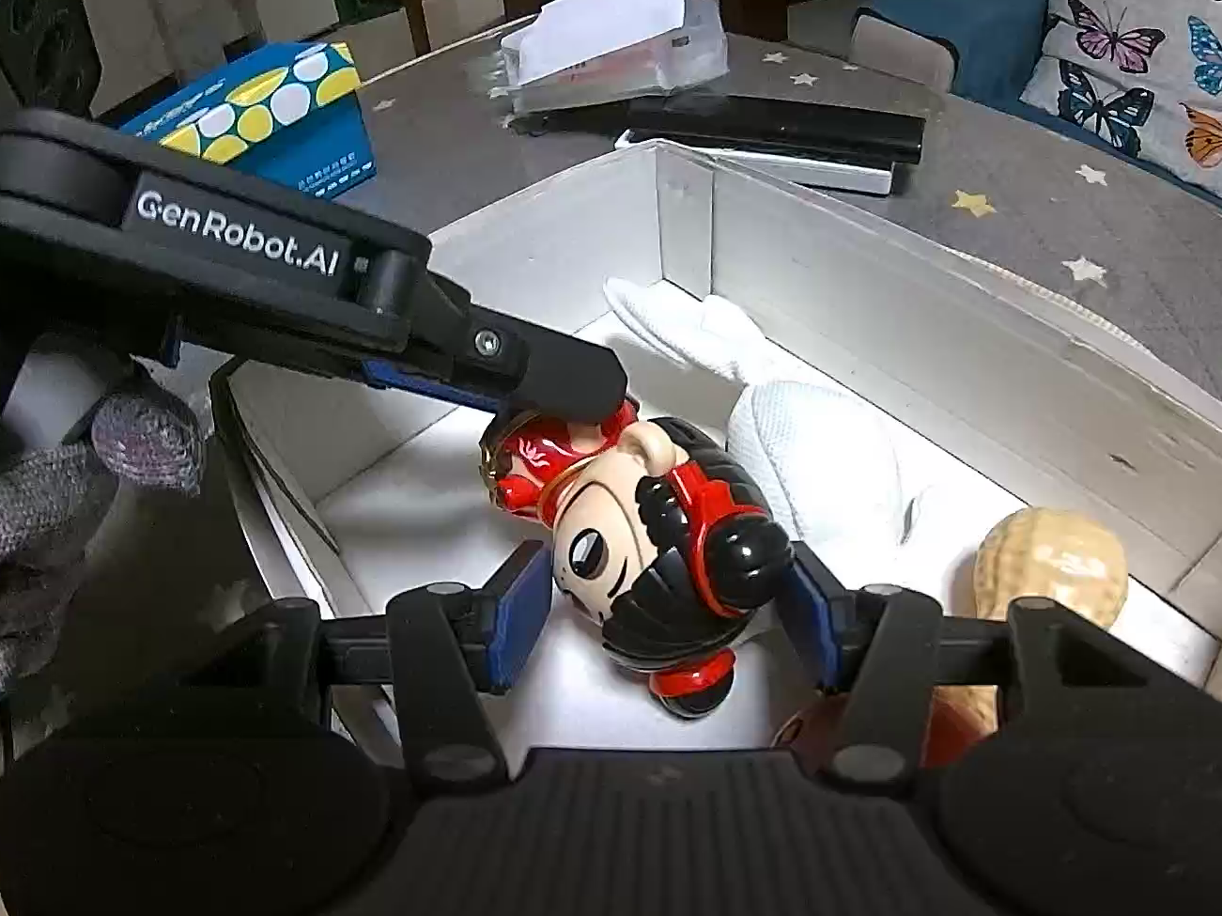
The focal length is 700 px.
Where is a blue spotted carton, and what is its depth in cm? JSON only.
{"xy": [278, 114], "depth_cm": 34.6}
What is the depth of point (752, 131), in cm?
35.5
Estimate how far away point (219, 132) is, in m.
0.323
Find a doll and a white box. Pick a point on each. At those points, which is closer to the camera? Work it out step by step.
Doll: at (670, 546), depth: about 12.9 cm
White box: at (362, 500), depth: about 23.6 cm
Compare the depths: 12.9 < 23.6
Answer: doll
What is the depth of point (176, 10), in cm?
298.9
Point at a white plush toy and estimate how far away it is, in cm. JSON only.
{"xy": [815, 449], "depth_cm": 17.8}
